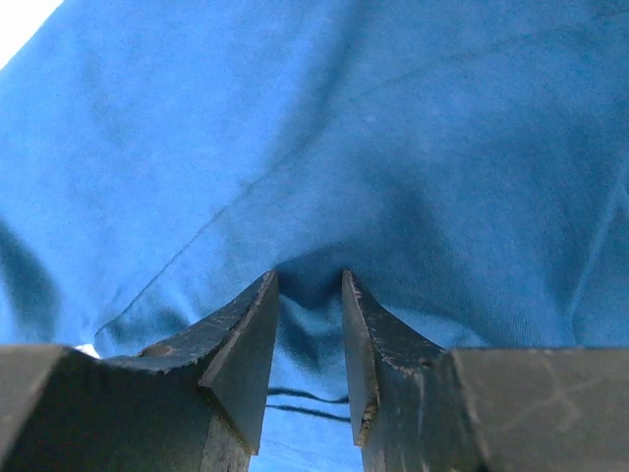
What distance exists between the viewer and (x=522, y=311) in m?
0.134

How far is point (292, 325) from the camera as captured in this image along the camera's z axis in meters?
0.153

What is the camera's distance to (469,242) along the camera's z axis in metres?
0.128

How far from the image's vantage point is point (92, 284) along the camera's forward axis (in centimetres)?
15.8

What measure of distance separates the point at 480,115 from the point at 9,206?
174 millimetres

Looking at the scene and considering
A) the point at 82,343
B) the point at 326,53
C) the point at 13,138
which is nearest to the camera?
the point at 326,53

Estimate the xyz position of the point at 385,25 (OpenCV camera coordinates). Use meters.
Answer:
(0.018, -0.059, 0.108)

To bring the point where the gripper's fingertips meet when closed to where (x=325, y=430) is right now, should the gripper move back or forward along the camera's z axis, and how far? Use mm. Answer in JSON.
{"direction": "forward", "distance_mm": 20}

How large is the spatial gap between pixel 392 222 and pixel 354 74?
0.048 m

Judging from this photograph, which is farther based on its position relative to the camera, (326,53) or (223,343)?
(326,53)

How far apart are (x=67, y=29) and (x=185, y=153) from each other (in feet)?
0.172

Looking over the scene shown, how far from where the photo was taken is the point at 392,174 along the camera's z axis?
123 millimetres

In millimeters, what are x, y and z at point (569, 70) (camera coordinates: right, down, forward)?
(68, -45, 106)

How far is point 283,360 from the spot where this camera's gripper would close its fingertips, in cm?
3.6

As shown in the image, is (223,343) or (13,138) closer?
(223,343)

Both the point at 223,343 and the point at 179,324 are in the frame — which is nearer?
the point at 223,343

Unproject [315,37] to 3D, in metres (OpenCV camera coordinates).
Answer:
(-0.002, -0.055, 0.109)

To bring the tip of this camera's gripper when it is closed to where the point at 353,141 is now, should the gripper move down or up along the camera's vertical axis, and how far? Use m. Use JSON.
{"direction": "up", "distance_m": 0.047}

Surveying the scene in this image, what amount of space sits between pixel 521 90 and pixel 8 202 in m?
0.185

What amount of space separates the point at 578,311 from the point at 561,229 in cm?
3.3

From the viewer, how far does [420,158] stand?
120 millimetres

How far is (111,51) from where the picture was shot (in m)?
0.123

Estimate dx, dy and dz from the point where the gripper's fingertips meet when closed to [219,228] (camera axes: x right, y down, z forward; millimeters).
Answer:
(-31, -20, -11)

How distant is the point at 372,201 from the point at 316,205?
0.061 ft

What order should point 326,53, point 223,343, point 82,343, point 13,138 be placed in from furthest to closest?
point 82,343 → point 13,138 → point 326,53 → point 223,343

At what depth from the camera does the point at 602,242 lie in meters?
0.122

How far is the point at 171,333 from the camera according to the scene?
0.160m
